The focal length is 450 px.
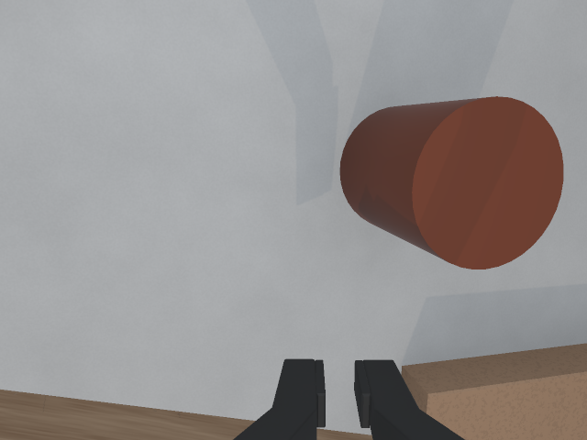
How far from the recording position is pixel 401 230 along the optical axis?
137 millimetres

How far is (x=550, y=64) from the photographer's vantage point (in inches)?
7.31

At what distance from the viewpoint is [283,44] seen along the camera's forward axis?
6.23 inches

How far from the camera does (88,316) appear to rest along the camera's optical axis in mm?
161

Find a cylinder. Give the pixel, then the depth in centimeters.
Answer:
[457,177], 12.1 centimeters

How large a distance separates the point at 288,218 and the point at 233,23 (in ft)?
0.234

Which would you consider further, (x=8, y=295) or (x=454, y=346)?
(x=454, y=346)

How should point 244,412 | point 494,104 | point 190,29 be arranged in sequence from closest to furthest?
1. point 494,104
2. point 190,29
3. point 244,412

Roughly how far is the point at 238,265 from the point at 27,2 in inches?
4.28

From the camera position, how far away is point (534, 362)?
201mm

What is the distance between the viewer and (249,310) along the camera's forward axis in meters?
0.175

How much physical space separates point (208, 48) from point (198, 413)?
5.47 inches

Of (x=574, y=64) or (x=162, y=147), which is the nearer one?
(x=162, y=147)

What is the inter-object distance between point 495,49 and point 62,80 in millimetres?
160

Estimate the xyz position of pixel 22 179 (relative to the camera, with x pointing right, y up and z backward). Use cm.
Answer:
(-8.9, 1.3, -14.7)

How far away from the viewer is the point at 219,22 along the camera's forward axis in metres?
0.152

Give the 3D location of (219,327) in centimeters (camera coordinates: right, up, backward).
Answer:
(-2.8, -4.2, -17.3)

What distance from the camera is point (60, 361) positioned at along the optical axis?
0.161 m
